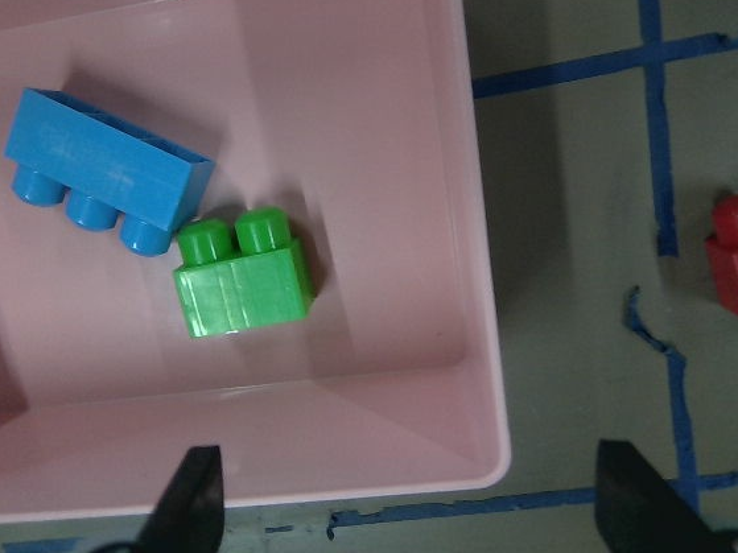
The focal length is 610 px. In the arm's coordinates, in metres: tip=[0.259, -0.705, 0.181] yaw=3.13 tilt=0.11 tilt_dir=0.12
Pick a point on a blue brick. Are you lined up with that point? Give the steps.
Blue brick: pixel (65, 144)
Where the gripper would land: (417, 299)
Gap right in the image: about -0.173 m
Gap up in the image: about 0.088 m
Image right, in the arm's axes = (cos(yaw), sin(yaw)) = (cos(3.13), sin(3.13)) = (-1.000, 0.012)
Image up, in the arm's axes = (-sin(yaw), cos(yaw)) = (-0.012, -1.000)
Move = gap right * image right + gap up * image up = -0.173 * (-1.000, 0.012) + 0.088 * (-0.012, -1.000) = (0.172, -0.090) m
New position = tip + move = (0.259, -0.705) + (0.172, -0.090) = (0.431, -0.795) m
Length of the move = sqrt(0.172^2 + (-0.090)^2) = 0.194 m
Lined up (within 0.02 m)? 0.194 >= 0.02, so no
